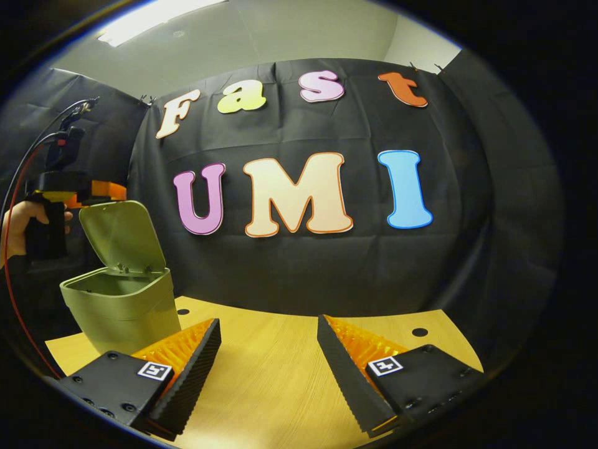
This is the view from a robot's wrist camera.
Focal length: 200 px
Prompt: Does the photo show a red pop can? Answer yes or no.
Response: no

Prompt: Locate the bin and estimate the distance from the camera (millimeters). Not visible? Then just say "unknown".
Response: column 121, row 309, 180 mm

Prompt: Say the depth of pixel column 278, row 131. Measure in millimeters. A rough figure will do.
Response: 691 mm

